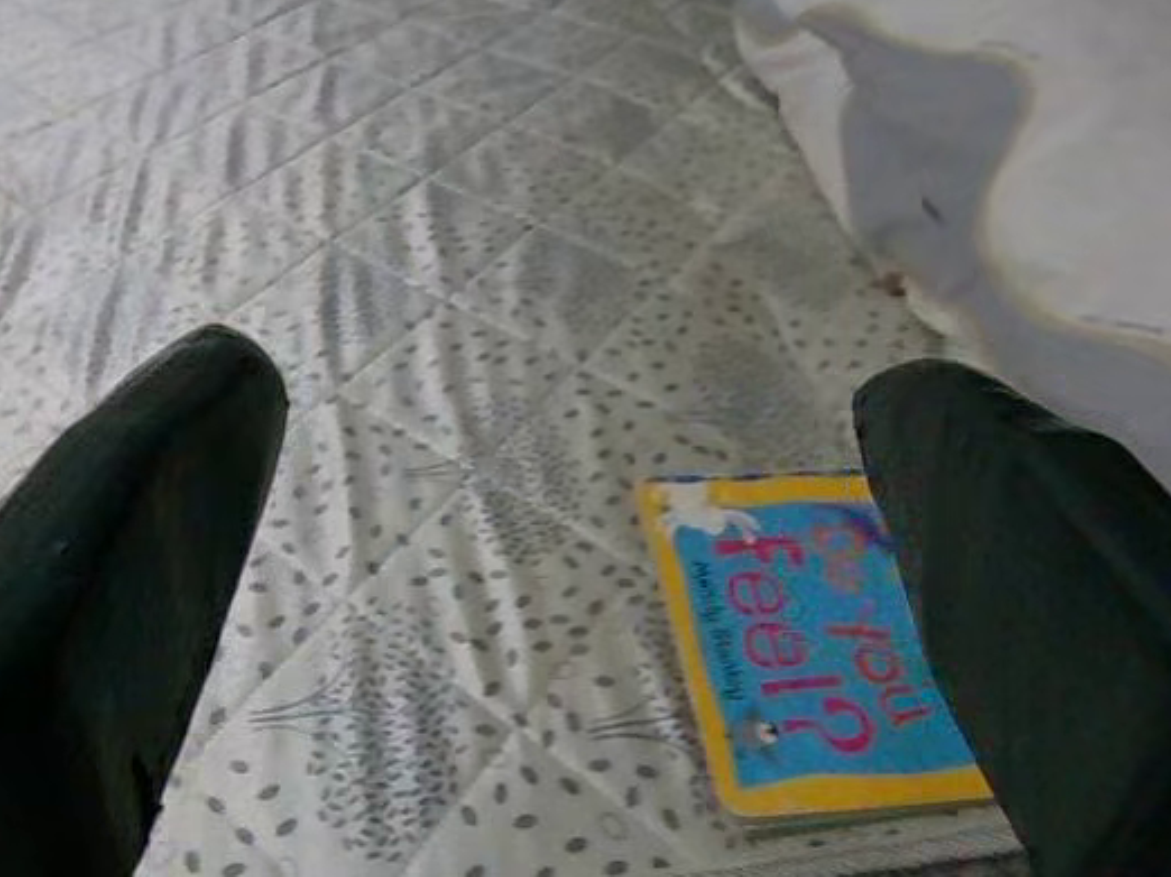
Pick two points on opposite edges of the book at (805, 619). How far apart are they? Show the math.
True size ~ 16.3 cm
Edges: (766, 478), (859, 816)
Size in the image = sqrt((859 - 766)**2 + (816 - 478)**2) = 351 px
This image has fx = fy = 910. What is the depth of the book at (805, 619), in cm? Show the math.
Distance from the camera = focal length * true size / size in the image = 910 * 16.3 / 351 = 42.3 cm
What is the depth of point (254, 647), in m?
0.42
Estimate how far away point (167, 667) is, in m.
0.07
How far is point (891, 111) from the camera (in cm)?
57.1
